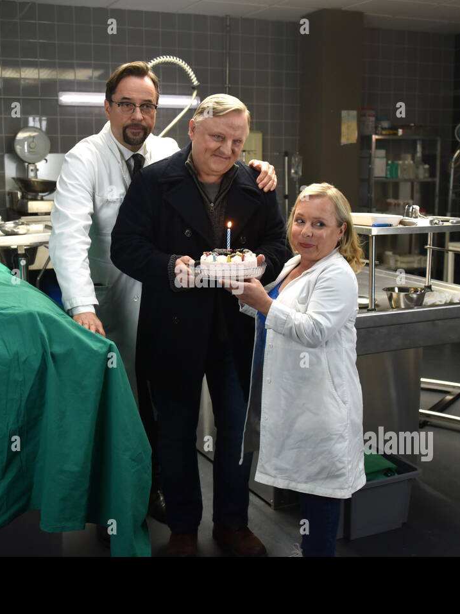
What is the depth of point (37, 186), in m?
5.47
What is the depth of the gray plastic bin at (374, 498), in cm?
249.0
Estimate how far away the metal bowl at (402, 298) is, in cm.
267.0
